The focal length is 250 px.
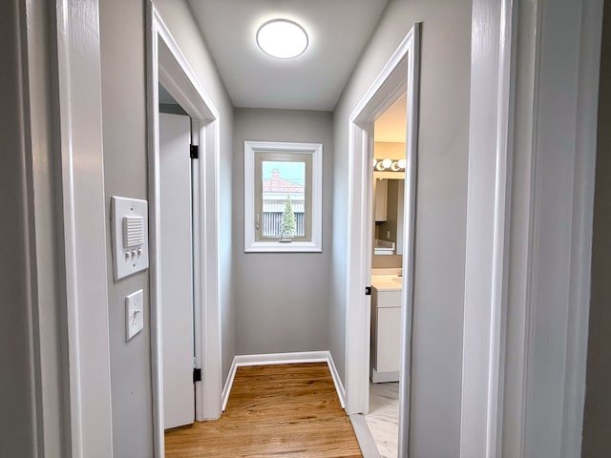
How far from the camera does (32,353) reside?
37 cm

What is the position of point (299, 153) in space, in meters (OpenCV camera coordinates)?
(-0.06, -0.70, 2.36)

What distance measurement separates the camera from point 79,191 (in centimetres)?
44

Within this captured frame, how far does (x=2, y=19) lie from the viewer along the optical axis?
34 centimetres

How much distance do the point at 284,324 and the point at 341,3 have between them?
2.33 meters

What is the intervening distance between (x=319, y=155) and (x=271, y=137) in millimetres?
458

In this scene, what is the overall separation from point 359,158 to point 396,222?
1.15 metres

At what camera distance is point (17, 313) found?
364 millimetres

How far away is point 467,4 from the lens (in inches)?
25.1

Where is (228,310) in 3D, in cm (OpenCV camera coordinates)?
(-61, 65, 203)

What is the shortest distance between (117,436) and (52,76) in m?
0.83

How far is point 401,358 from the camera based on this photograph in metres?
0.94

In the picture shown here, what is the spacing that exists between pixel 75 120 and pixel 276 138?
198 centimetres

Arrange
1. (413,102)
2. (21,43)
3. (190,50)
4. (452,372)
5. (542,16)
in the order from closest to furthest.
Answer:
(21,43)
(542,16)
(452,372)
(413,102)
(190,50)

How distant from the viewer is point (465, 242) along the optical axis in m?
0.64

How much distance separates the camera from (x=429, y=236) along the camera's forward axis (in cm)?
81

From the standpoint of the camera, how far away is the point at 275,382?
2.13 meters

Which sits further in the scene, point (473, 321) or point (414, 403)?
point (414, 403)

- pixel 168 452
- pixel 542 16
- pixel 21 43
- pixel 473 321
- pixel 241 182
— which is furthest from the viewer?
pixel 241 182

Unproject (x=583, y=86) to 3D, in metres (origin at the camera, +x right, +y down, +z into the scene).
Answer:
(0.47, -0.24, 0.43)

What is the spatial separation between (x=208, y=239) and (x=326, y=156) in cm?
134

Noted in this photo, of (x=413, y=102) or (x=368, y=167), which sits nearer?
(x=413, y=102)

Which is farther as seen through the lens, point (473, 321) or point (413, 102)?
point (413, 102)
